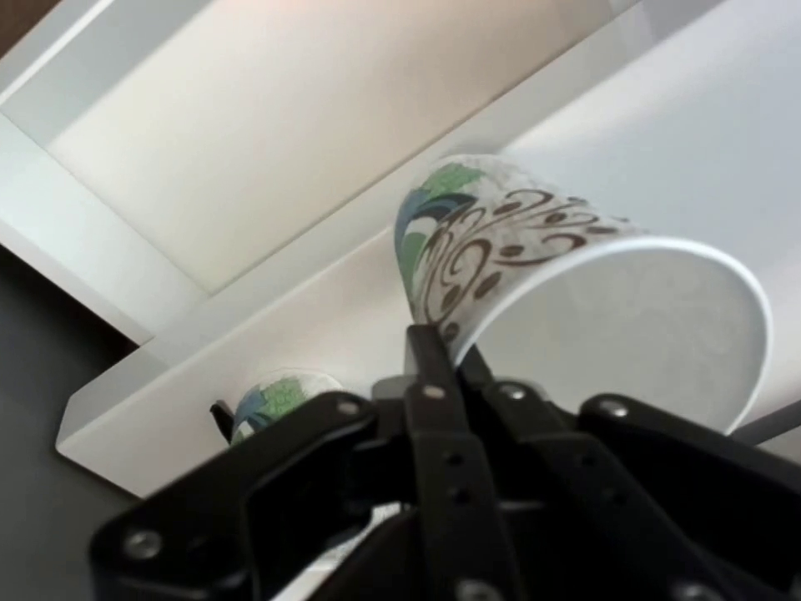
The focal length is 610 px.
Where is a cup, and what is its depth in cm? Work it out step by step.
Pixel: (599, 307)
Edge pixels: (394, 225), (761, 380)
Apparent size = sqrt((761 - 394)^2 + (380 - 225)^2) = 398 px
Actual size ≈ 12.2 cm
Depth = focal length * actual size / apparent size = 610 * 12.2 / 398 = 18.7 cm
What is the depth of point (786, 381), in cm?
36.7
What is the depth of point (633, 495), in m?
0.089
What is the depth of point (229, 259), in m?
0.445
